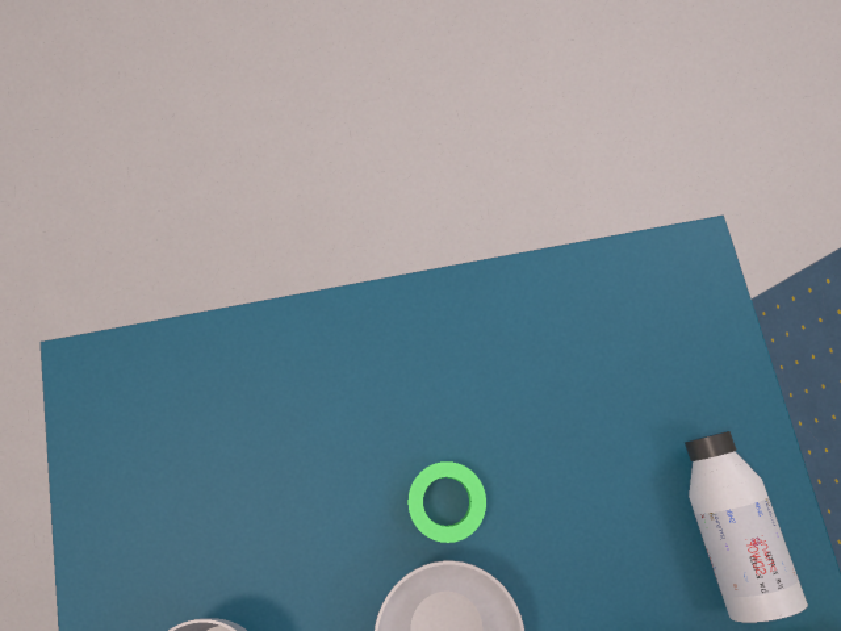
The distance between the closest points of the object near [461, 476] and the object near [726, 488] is 0.135 m.
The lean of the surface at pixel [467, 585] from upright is 45°.
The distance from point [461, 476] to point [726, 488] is 0.167 m.
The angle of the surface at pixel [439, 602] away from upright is 90°.
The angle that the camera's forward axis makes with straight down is 14°.
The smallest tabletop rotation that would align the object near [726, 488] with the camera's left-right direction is 76°.
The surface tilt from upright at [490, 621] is 47°.
